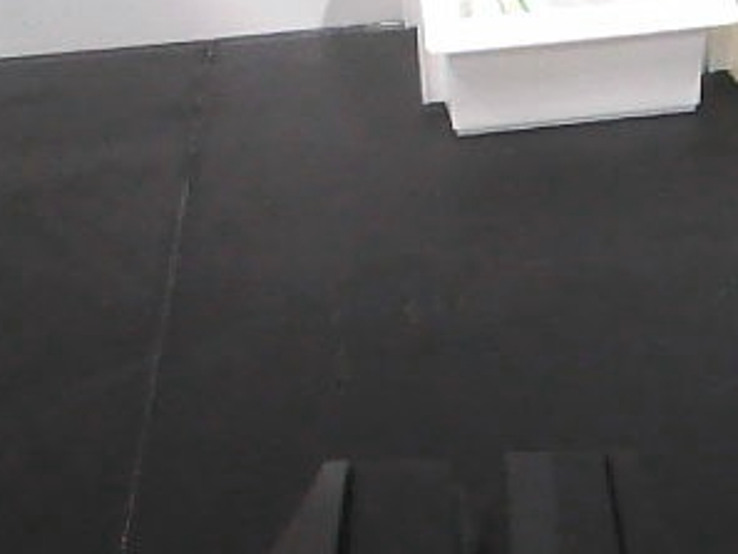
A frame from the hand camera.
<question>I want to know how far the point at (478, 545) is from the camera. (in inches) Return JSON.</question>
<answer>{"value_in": 3.9}</answer>
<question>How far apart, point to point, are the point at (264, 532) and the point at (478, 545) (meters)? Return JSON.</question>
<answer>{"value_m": 0.285}</answer>
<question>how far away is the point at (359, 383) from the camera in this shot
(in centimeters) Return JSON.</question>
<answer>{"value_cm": 44.0}</answer>
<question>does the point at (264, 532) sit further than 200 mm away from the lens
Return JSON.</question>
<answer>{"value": true}</answer>
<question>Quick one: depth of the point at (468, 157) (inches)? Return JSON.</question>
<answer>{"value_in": 23.6}</answer>
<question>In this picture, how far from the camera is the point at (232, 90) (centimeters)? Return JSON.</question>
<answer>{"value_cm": 71.2}</answer>
